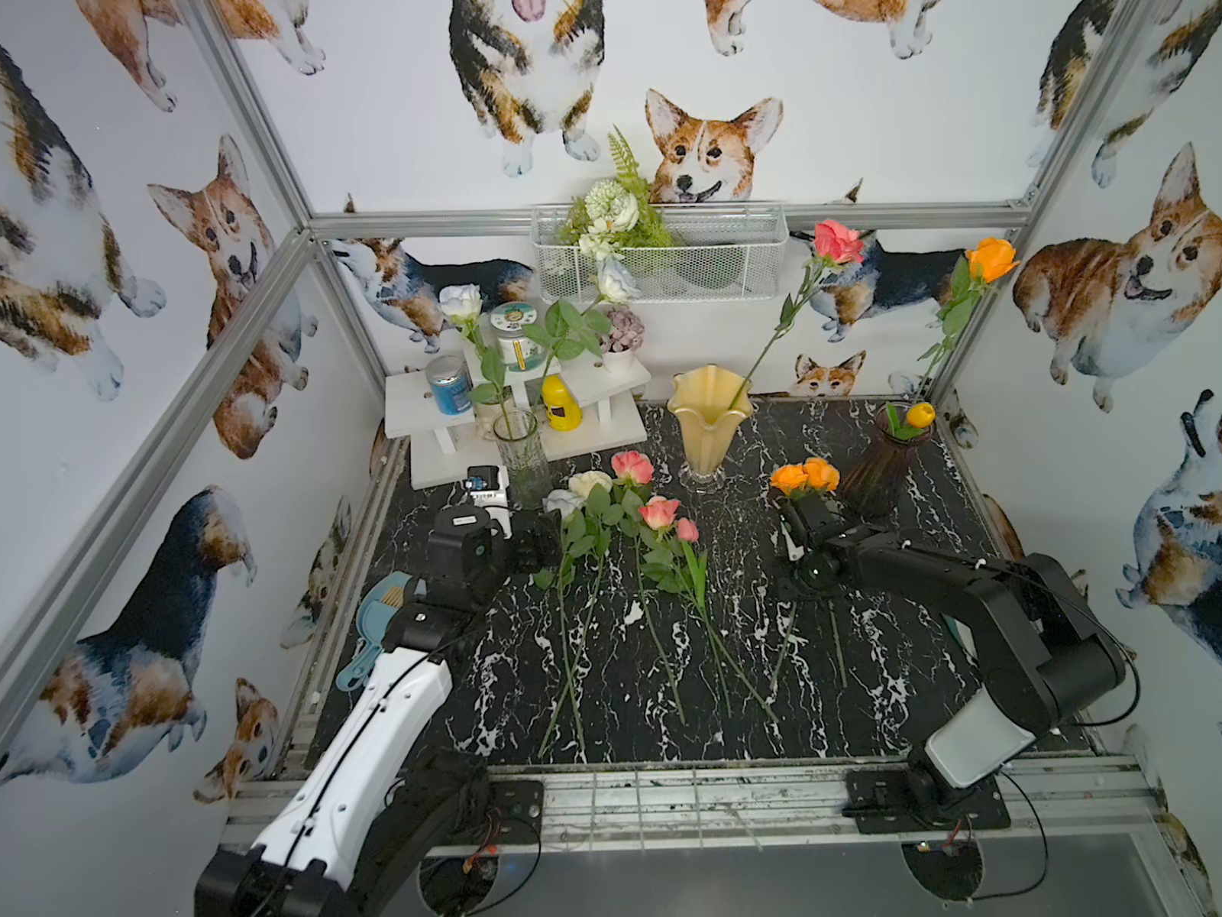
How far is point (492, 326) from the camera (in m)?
0.917
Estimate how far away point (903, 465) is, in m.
0.957
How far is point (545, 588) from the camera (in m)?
0.964
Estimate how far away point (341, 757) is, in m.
0.455
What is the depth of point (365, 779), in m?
0.447
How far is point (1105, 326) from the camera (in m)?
0.834
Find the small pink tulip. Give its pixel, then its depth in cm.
(689, 532), 99.5 cm
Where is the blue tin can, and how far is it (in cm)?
(450, 376), 95.4 cm
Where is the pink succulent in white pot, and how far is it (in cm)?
(617, 348), 100.7 cm
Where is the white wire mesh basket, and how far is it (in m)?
(716, 251), 0.863 m
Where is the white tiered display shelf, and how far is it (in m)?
(444, 445), 1.124 m
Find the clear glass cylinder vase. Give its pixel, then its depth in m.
(522, 452), 0.989 m
